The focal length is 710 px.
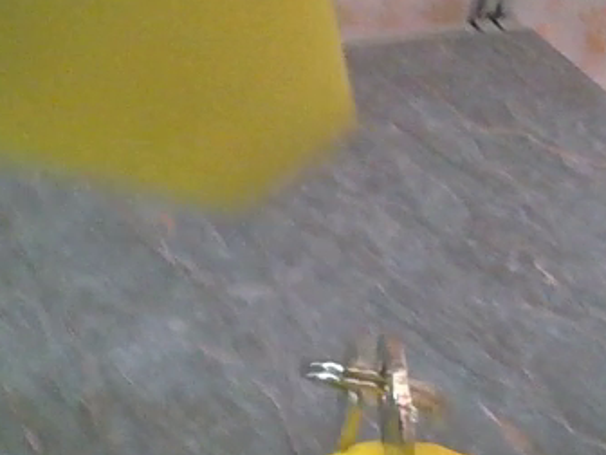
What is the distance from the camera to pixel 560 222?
0.486m

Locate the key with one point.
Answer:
[395,425]

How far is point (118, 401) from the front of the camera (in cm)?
35.4

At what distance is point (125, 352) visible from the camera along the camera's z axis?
1.229ft

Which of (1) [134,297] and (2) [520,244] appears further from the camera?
(2) [520,244]

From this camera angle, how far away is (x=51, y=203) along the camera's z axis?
1.460 ft

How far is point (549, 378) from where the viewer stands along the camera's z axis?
0.387 meters

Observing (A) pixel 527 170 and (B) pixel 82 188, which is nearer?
(B) pixel 82 188

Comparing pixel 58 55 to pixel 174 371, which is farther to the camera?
pixel 174 371

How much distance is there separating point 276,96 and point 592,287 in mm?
438

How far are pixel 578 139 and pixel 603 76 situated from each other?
0.426 ft

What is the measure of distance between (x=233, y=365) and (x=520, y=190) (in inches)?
10.09

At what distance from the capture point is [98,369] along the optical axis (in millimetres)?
366

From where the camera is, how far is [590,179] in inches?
20.76

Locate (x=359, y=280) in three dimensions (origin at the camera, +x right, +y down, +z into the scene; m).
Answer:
(0.035, 0.032, 0.426)

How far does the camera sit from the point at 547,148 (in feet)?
1.810

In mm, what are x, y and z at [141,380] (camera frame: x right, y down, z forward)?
(-78, 75, 364)

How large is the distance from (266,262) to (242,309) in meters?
0.039
